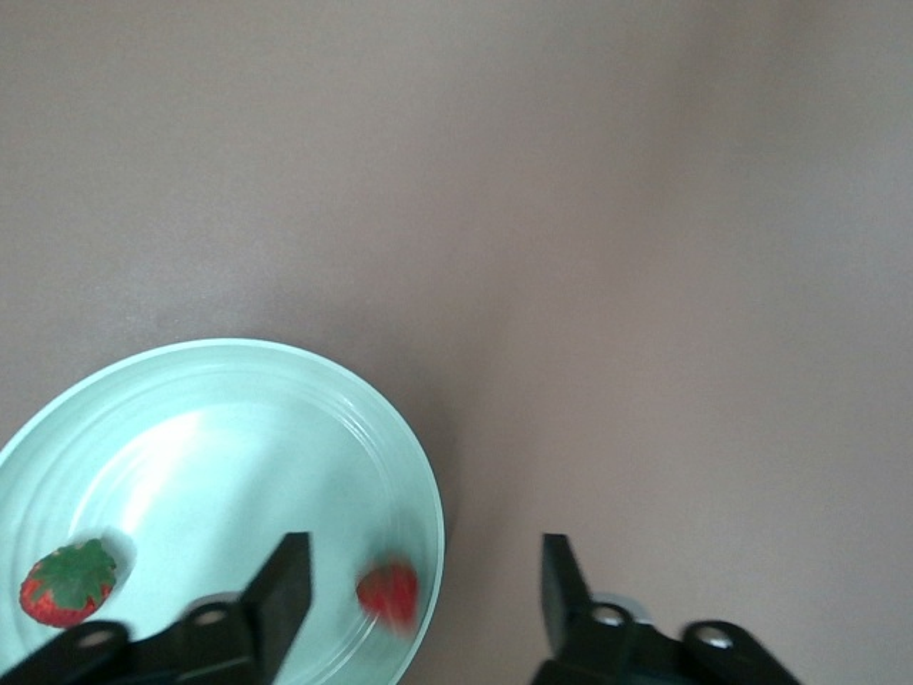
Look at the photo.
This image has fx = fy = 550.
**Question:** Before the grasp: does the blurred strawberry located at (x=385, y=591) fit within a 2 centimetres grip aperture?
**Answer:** no

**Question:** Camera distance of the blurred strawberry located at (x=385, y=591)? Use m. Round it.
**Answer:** 0.27

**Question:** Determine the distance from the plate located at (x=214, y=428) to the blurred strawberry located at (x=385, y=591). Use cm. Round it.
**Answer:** 11

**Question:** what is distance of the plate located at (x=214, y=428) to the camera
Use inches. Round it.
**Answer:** 10

